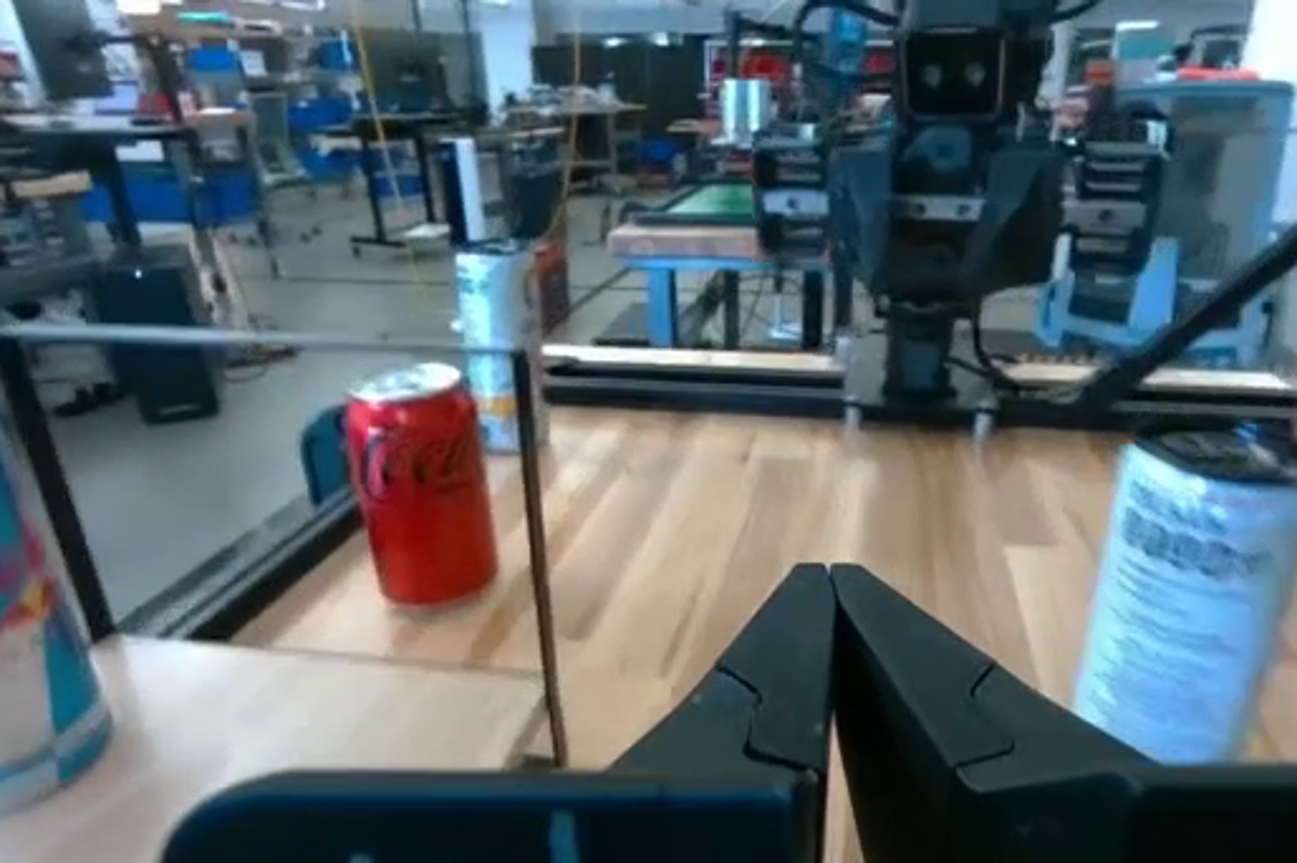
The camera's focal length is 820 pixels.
Going by the image alone, is the white can @ column 1214, row 513 on the right or the left of the blue energy-drink can @ column 26, row 710? Format: JSON

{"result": "right"}

Is the red can @ column 412, row 412 too wide to fit in a gripper that opens to 4 inches? Format: JSON

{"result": false}

To end up at the red can @ column 412, row 412, does the blue energy-drink can @ column 26, row 710 have to move farther from the camera or closer to it? Format: JSON

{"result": "farther"}

which way does the red can @ column 412, row 412 need to move to get to the blue energy-drink can @ column 26, row 710? left or right? Format: JSON

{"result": "left"}

